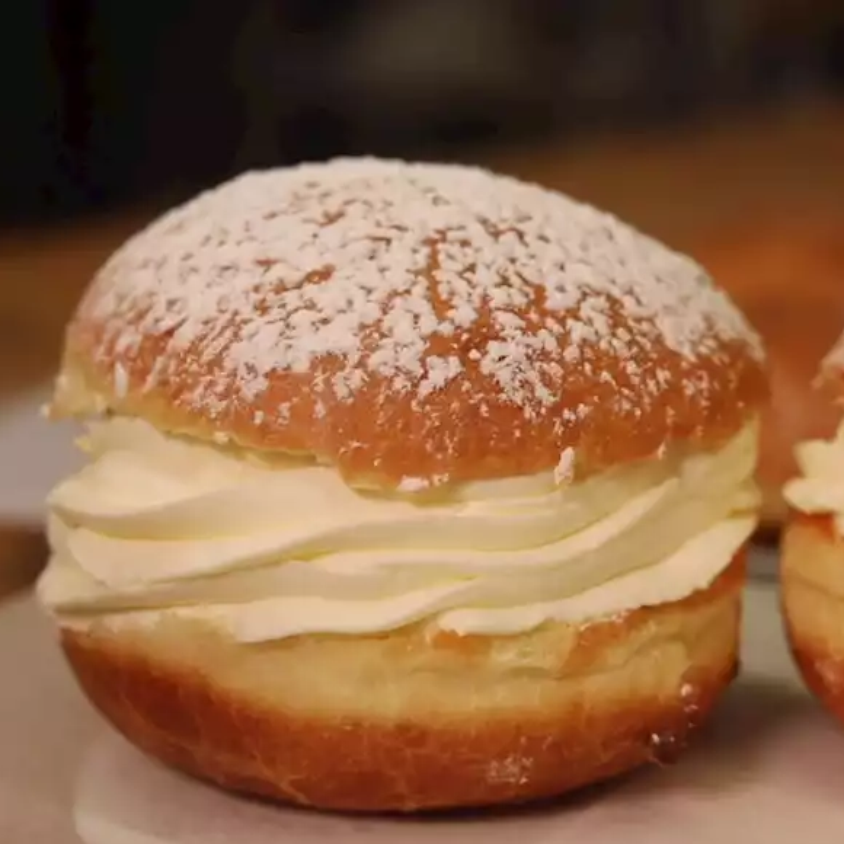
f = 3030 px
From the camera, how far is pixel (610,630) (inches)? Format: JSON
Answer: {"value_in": 15.3}
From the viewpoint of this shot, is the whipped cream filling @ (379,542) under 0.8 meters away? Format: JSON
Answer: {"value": true}
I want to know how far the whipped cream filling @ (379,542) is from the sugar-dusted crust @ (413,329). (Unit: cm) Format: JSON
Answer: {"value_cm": 2.7}
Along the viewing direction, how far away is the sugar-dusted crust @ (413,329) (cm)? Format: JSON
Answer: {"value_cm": 38.0}
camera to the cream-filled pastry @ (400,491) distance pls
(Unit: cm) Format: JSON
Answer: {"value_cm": 37.5}
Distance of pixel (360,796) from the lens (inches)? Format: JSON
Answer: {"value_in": 15.3}
